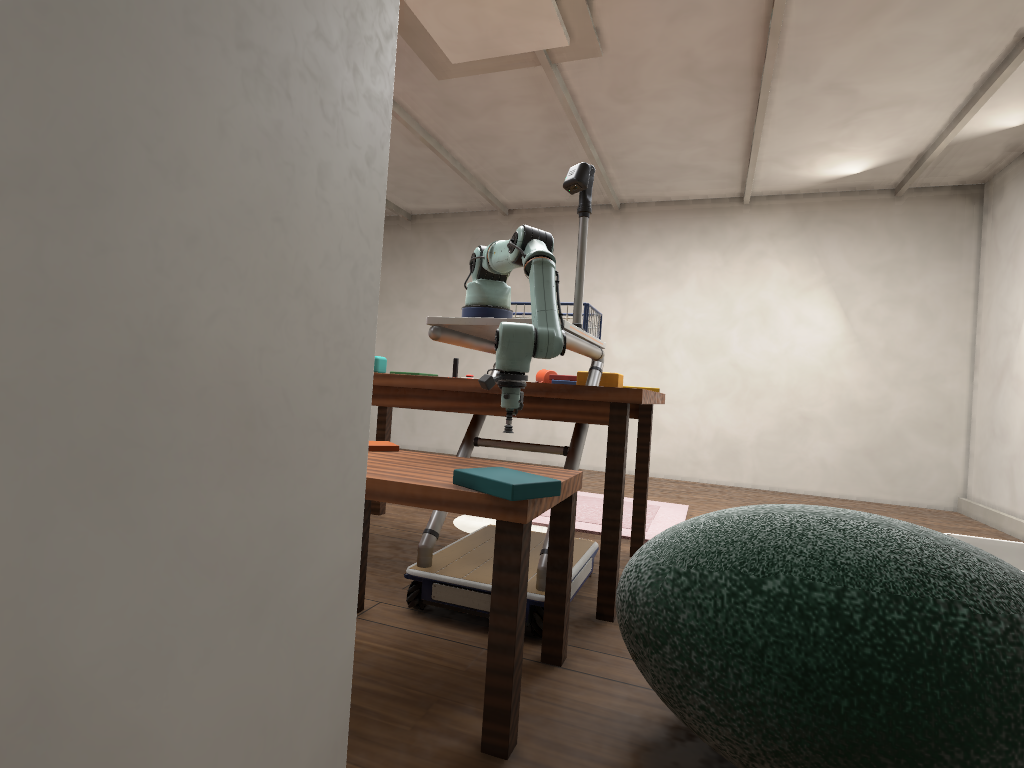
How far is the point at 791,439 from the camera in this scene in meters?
4.930

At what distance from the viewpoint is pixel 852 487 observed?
4.755 m

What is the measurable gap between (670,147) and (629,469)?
9.548 ft

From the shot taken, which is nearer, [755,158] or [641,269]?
[755,158]

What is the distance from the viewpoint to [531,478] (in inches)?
45.54

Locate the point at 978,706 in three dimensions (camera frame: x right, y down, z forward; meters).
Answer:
(0.668, 0.462, 0.788)

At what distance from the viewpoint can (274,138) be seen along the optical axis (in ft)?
1.970

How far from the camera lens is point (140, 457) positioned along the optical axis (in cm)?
48.0

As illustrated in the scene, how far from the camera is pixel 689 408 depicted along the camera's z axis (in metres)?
5.237

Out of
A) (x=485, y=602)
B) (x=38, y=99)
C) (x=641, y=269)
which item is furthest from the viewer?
(x=641, y=269)

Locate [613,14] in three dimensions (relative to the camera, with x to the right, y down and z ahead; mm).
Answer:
(519, -1890, 2813)

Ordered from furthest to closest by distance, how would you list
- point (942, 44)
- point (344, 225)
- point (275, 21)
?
1. point (942, 44)
2. point (344, 225)
3. point (275, 21)

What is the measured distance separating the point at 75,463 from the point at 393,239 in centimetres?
633.5

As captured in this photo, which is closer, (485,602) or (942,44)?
(485,602)

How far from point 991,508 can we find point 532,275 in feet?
14.976

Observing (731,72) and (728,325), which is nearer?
(731,72)

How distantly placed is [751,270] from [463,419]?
3.246 metres

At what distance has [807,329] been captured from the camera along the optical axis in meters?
4.917

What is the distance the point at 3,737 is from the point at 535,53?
3487 mm

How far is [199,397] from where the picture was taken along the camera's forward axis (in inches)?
20.93

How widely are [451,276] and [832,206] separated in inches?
148.13

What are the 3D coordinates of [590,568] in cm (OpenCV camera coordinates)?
(30.4, 71.6, 213.3)

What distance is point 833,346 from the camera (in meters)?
4.842
